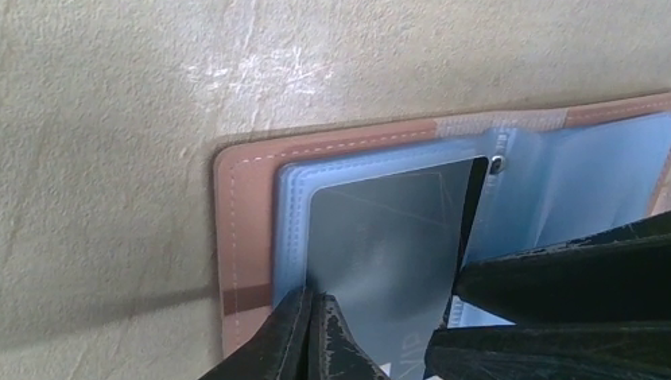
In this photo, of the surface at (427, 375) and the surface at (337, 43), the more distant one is the surface at (427, 375).
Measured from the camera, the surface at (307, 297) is 13.7cm away.
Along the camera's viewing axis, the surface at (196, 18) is 11.4cm out.
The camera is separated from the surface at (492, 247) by 18.0cm.
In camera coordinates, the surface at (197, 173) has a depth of 13.1cm.
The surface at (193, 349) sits 15.6cm from the camera.
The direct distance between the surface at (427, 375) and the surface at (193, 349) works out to 8.3cm.
